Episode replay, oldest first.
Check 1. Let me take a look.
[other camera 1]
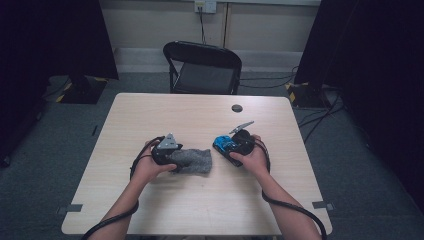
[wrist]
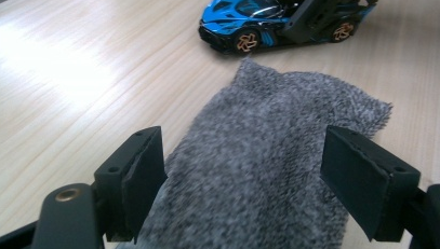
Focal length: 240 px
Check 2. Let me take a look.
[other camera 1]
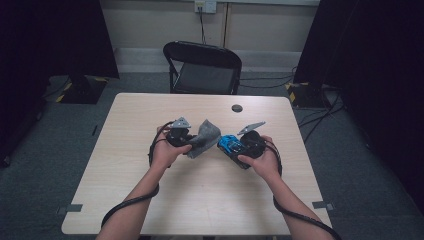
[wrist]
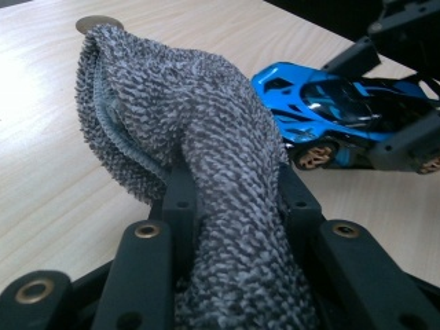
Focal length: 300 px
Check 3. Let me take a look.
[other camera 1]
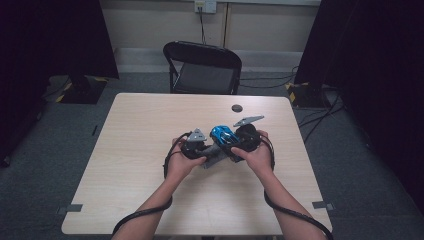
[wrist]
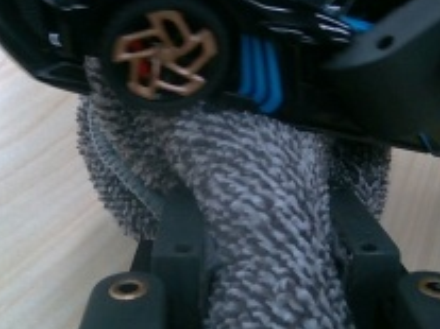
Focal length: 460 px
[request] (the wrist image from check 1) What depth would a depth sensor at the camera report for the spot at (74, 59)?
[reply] About 21.3 centimeters.
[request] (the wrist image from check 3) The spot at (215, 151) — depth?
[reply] 7.8 centimeters, roughly.
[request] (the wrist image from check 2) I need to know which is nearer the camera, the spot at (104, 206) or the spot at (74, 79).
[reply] The spot at (104, 206) is in front.
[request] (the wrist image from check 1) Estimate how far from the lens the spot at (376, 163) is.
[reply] About 6.7 centimeters.
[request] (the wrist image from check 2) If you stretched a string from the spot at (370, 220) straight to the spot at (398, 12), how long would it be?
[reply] approx 13.9 centimeters
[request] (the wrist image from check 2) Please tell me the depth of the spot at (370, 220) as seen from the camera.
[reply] Around 22.5 centimeters.
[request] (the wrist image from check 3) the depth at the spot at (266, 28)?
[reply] Depth: 8.3 centimeters.
